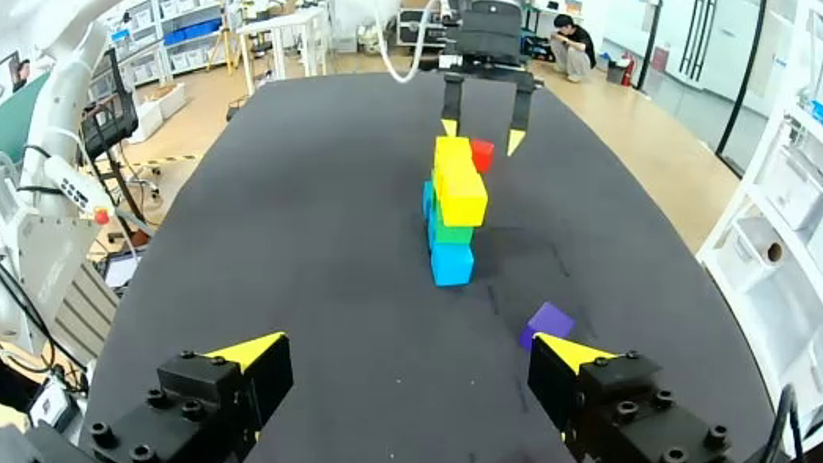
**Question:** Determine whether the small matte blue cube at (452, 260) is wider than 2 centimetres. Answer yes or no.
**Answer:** yes

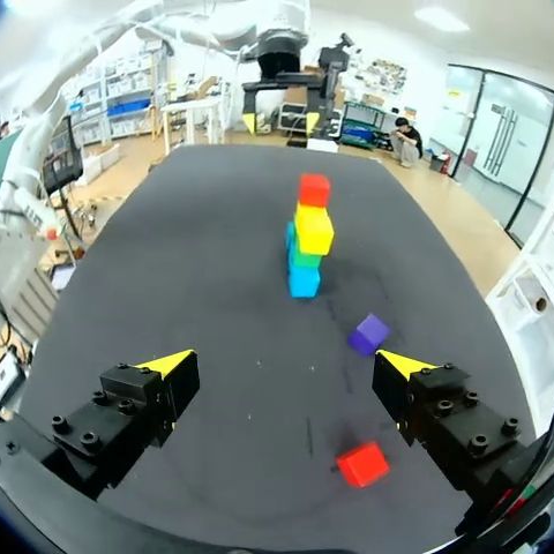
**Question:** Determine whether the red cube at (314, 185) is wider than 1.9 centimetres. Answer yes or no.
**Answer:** yes

